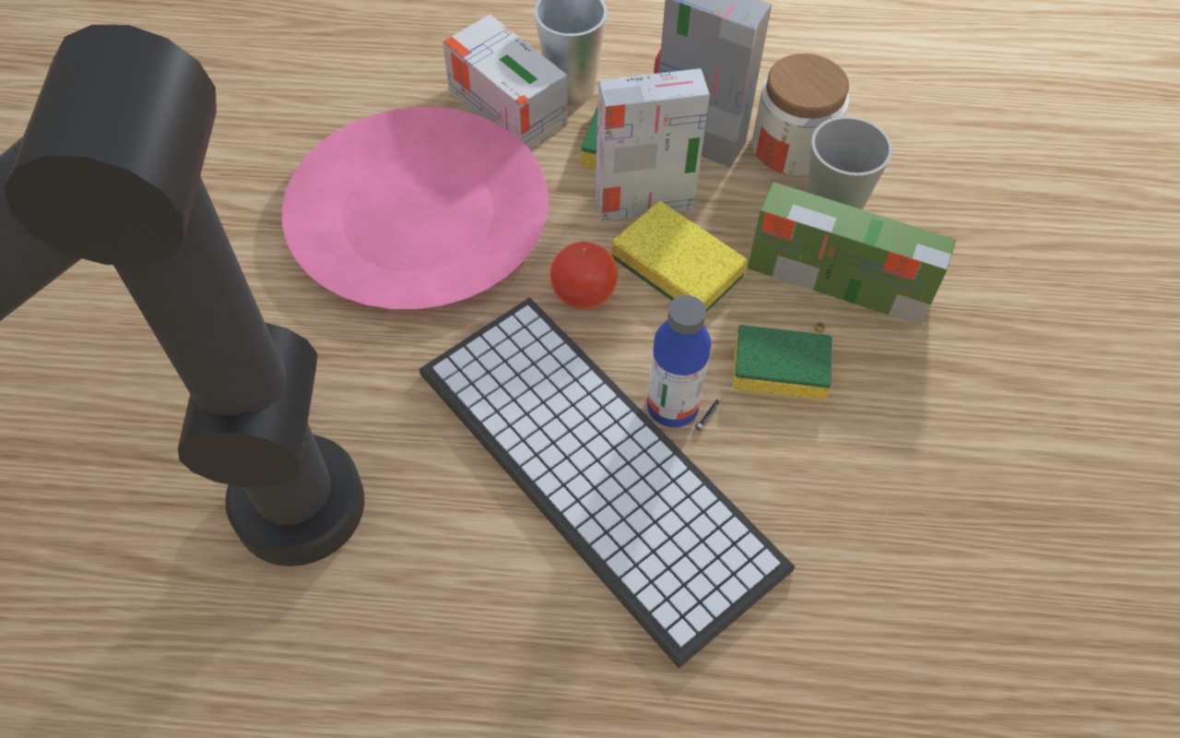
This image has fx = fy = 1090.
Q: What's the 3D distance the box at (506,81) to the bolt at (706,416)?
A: 41.3 centimetres
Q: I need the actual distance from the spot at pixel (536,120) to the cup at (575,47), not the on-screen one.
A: 8.5 centimetres
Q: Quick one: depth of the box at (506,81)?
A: 112.5 centimetres
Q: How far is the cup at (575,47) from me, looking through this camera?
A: 112.9 centimetres
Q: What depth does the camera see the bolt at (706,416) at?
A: 99.0 centimetres
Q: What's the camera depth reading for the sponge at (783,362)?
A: 99.9 centimetres
